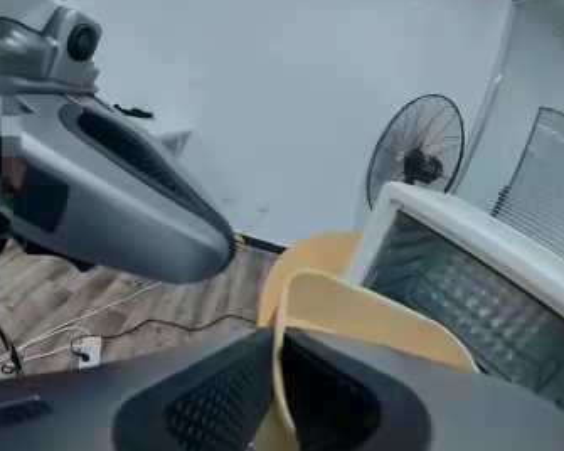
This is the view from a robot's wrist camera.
From the viewpoint of this photo, point 500,197 is 132 cm away.
Point 231,42 lies at roughly 143 cm from the camera.
Between point 416,133 and point 369,116, the more distant from the lens is point 369,116.
Ranking point 207,330 and point 494,345 by depth, the farther comes out as point 207,330.
Point 413,31 is at a depth of 132 cm.
Straight-line distance, point 494,345 to point 416,133: 123 cm.
